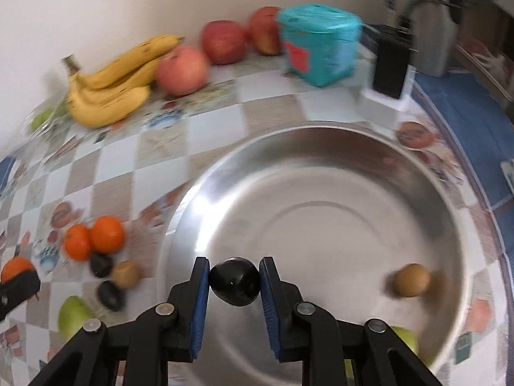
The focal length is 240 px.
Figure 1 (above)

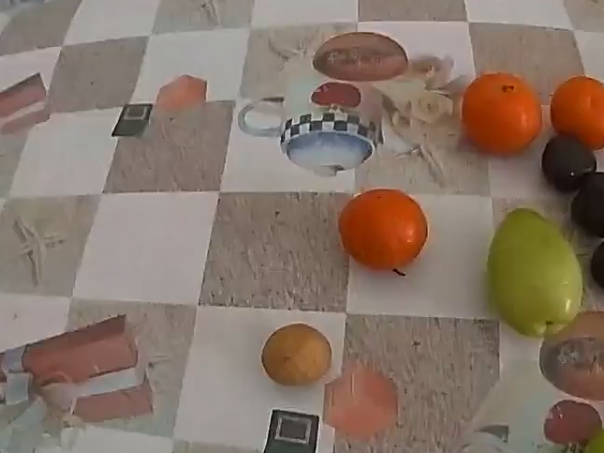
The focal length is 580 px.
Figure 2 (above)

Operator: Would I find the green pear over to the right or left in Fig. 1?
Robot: left
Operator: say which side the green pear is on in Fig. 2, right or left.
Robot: right
